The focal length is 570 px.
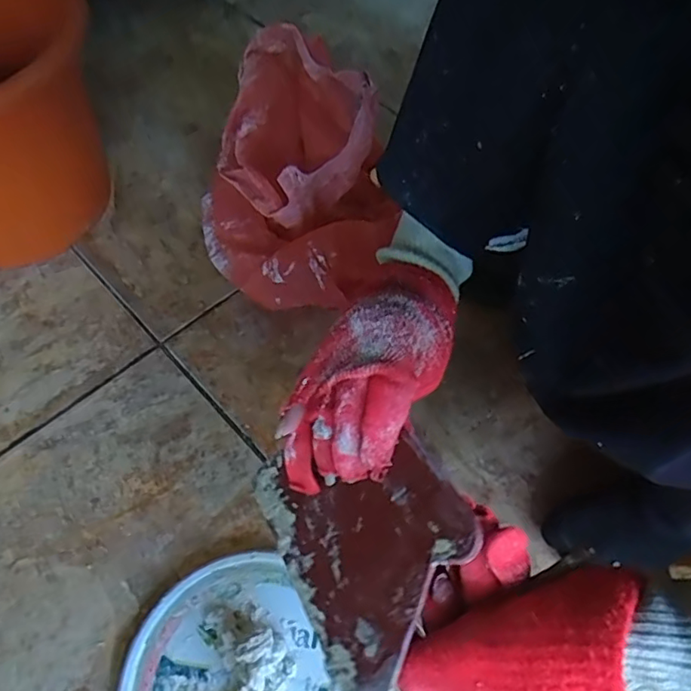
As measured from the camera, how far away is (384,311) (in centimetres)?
33.3

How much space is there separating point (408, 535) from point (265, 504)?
0.422 ft

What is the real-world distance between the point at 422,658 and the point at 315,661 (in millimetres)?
140

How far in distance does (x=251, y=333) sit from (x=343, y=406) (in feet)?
0.80

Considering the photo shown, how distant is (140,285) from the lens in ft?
1.88

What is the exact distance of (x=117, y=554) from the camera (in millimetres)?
436

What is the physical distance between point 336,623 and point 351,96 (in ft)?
1.39

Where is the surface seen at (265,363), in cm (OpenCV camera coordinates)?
(-7.3, 1.7, 52.7)

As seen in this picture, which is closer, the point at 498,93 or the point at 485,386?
the point at 498,93

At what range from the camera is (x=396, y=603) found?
28.9 centimetres

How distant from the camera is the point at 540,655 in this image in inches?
9.79

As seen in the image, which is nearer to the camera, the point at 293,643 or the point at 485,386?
the point at 293,643

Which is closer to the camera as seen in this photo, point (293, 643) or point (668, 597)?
point (668, 597)

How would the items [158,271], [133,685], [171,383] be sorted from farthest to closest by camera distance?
[158,271]
[171,383]
[133,685]

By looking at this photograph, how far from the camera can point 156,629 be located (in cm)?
40.0

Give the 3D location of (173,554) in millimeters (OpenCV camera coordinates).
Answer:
(-131, 160, 438)

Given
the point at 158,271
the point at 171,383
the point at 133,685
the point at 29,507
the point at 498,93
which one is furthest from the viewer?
the point at 158,271

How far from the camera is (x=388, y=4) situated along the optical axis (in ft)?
2.76

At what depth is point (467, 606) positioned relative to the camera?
28.9 cm

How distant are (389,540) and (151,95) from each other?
681mm

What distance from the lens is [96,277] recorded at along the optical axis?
1.870 feet

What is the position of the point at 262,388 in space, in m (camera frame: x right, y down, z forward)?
(-0.075, 0.038, 0.514)

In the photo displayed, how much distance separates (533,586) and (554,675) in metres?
0.04
